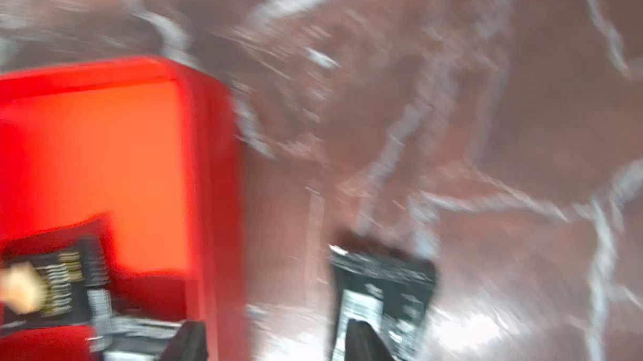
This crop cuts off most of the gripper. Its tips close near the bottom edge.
The gap between the jaw tips and the black packet near (378, 301) is about 4.0 inches.
